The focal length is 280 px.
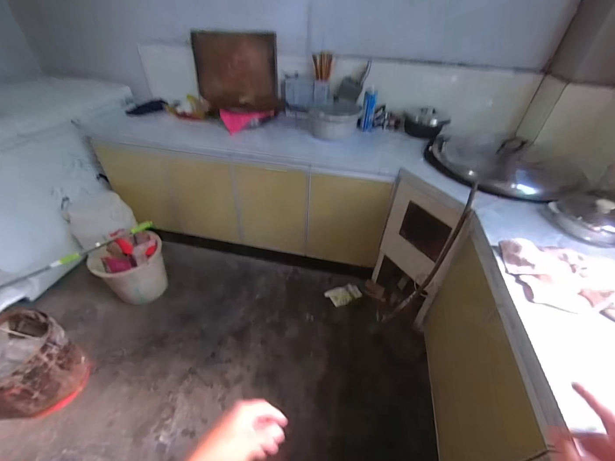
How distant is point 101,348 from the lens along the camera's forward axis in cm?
143.9

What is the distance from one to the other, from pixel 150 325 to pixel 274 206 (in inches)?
42.11

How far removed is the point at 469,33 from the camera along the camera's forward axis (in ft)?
5.47

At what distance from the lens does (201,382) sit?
1.26 meters

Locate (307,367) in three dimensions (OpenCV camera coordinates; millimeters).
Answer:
(1, 649, 1334)

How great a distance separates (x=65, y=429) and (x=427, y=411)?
1.43 m

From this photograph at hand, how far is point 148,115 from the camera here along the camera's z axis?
1464mm

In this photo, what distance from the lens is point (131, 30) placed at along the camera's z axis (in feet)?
5.02

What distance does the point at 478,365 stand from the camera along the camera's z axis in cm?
94.2

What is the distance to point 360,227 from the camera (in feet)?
4.96

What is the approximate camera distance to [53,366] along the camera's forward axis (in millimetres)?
1042

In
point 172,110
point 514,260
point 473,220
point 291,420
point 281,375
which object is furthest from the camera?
point 172,110

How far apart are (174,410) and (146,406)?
0.13m

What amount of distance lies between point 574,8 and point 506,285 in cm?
139.9

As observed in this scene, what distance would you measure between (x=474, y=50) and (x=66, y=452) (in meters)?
2.79

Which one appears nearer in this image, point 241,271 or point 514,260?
point 514,260

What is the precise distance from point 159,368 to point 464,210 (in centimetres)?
143.9

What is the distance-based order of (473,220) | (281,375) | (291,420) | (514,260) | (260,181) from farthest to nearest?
(260,181) > (281,375) > (291,420) > (473,220) > (514,260)

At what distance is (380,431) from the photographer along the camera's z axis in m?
1.05

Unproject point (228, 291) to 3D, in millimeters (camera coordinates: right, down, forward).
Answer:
(-470, 365, 1678)

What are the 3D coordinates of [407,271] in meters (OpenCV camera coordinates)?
(0.502, 0.208, 1.409)

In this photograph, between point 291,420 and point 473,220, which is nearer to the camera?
point 473,220

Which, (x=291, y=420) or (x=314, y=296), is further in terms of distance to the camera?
(x=314, y=296)
